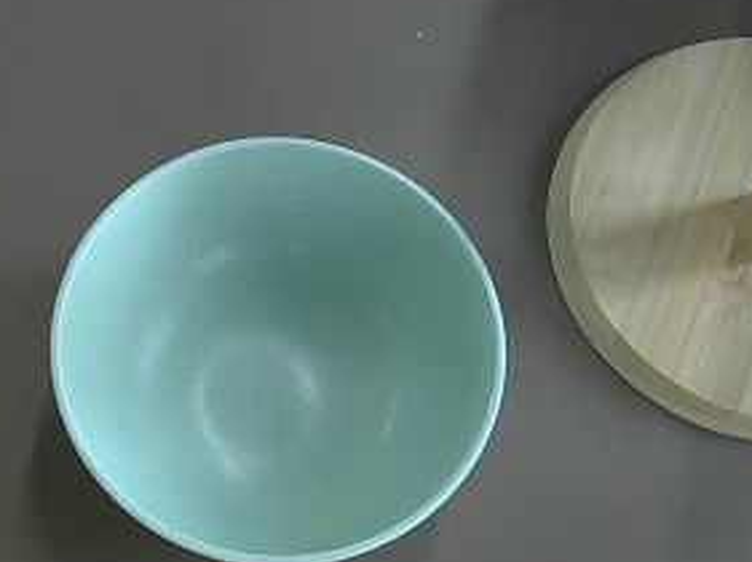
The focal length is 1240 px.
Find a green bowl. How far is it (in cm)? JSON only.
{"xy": [282, 327], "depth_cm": 41.5}
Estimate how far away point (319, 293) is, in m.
0.411
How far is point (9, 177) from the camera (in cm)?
44.5
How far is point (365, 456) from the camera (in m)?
0.395
